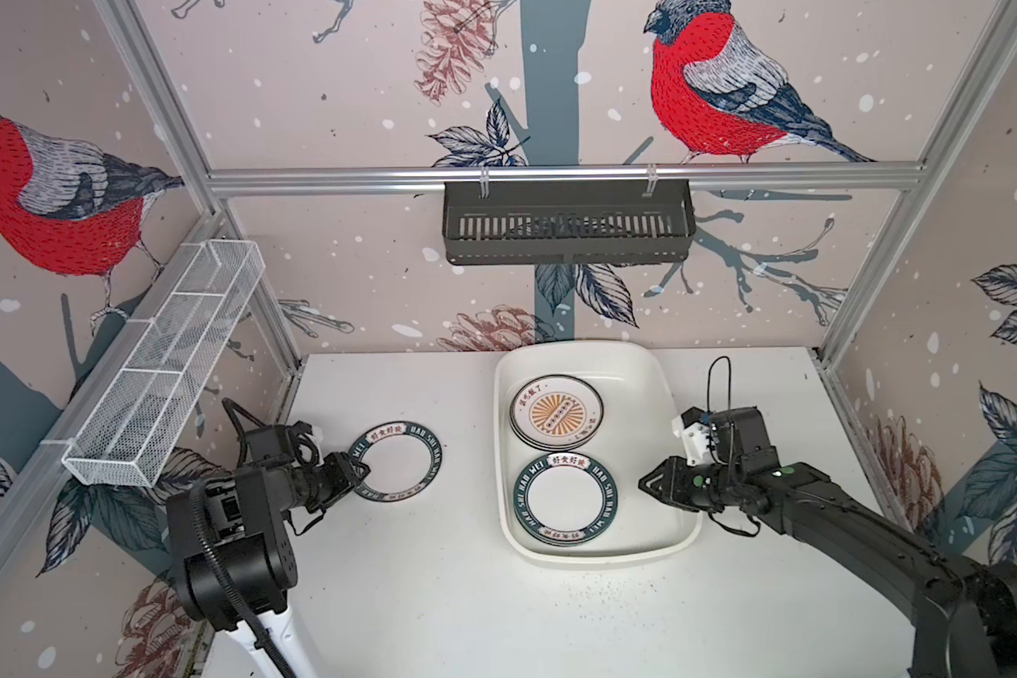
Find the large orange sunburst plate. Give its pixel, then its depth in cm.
(552, 411), 110.8 cm
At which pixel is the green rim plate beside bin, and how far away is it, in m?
(567, 498), 0.988 m
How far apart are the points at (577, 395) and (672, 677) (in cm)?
53.2
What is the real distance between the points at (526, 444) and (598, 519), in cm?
20.5
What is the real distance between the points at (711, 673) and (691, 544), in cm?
18.5
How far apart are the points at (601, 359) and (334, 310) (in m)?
0.570
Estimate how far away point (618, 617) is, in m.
0.878
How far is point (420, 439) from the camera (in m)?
1.095
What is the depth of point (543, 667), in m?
0.828
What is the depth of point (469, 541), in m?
0.948
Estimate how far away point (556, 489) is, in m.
0.994
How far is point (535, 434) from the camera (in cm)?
108.2
